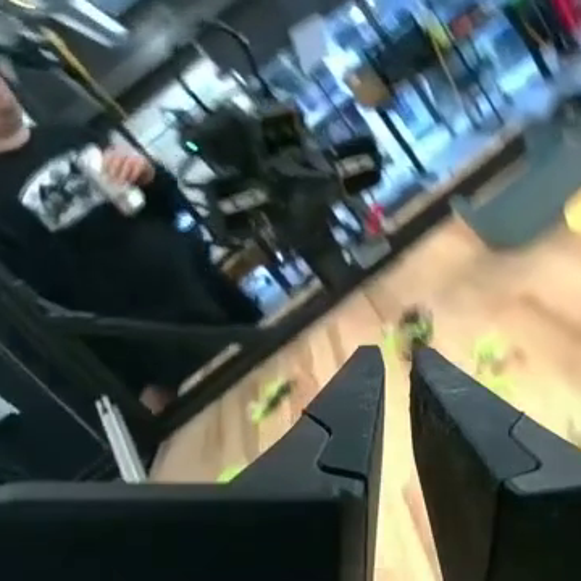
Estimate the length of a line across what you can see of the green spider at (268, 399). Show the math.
Physical size ≈ 5.8 cm
Endpoints: (250, 418), (288, 380)
Size in pixels = √((288 - 250)² + (418 - 380)²) = 54 px
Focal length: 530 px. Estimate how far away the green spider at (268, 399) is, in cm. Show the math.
Depth = focal length · physical size / size in pixels = 530 · 5.8 / 54 = 56.9 cm
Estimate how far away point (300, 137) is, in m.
0.520
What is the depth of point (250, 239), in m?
0.524
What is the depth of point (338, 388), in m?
0.084
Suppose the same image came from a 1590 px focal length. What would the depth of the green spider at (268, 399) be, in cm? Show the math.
Depth = focal length · physical size / size in pixels = 1590 · 5.8 / 54 = 170.8 cm
